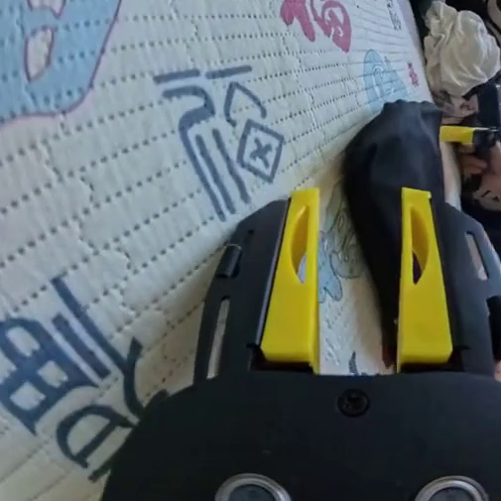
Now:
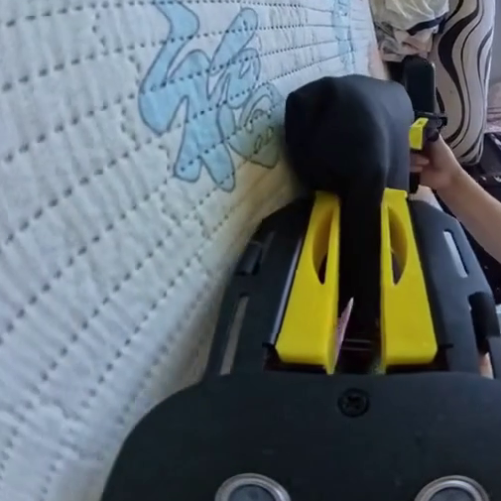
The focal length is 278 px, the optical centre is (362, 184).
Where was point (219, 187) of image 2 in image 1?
[333, 303]
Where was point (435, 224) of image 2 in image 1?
moved
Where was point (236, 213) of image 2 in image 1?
[341, 314]
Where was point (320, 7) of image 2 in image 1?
hidden
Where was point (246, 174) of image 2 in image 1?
[345, 290]
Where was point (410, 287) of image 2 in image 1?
moved
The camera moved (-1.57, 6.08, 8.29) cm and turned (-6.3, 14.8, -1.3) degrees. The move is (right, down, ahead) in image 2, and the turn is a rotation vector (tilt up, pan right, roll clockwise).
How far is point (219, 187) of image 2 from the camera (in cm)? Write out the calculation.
In image 1: (333, 303)
Lens distortion: too large to triangulate
Depth ~ 9.7 cm
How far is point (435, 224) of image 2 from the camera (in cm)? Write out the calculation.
In image 1: it moved, so can't triangulate
Depth ~ 9.9 cm
